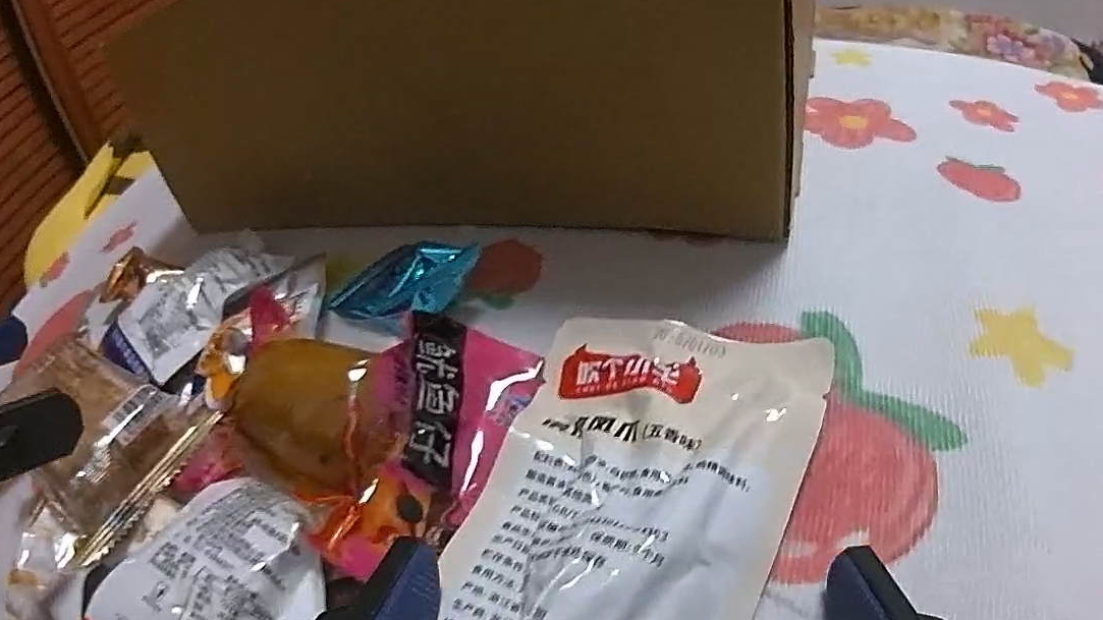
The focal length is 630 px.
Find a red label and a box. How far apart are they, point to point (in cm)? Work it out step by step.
Red label: at (588, 373), depth ≈ 15.3 cm
Box: at (588, 42), depth ≈ 15.3 cm
Gap in the image plane ≈ 9.1 cm
Depth gap = 15.3 - 15.3 = 0.0 cm
Distance = √(gap in the image plane² + depth gap²) = √(9.1² + 0.0²) = 9.1 cm
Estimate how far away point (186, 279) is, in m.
0.20
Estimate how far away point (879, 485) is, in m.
0.13
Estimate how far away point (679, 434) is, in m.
0.14
